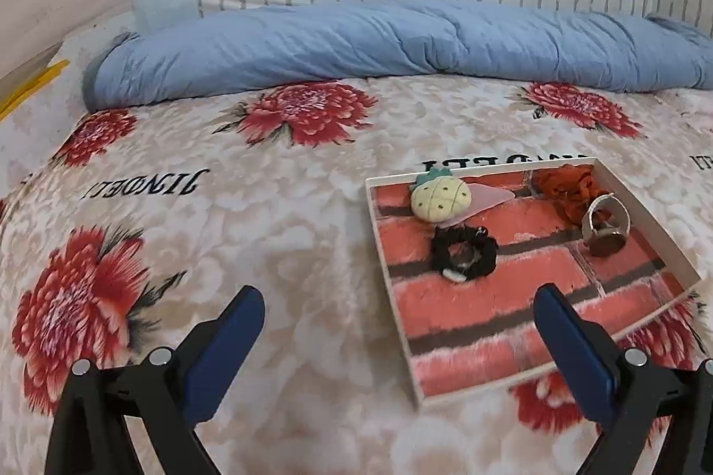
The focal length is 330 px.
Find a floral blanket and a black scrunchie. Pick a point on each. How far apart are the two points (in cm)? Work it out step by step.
Floral blanket: at (168, 206), depth ≈ 36.0 cm
Black scrunchie: at (445, 238), depth ≈ 31.2 cm
Difference across the image ≈ 35.2 cm
Depth difference = 36.0 - 31.2 = 4.8 cm
Straight-line distance = sqrt(difference across the image^2 + depth difference^2) = sqrt(35.2^2 + 4.8^2) = 35.5 cm
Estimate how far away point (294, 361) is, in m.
0.23
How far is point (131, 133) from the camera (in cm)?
55.0
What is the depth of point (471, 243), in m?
0.32
